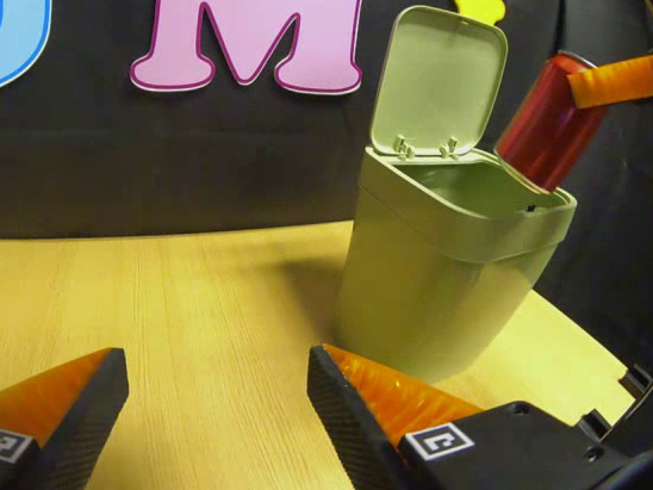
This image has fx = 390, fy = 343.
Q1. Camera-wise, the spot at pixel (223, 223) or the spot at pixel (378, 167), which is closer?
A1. The spot at pixel (378, 167)

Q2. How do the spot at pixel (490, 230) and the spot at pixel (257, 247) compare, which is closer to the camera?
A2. The spot at pixel (490, 230)

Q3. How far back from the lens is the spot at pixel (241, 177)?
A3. 59.3 cm

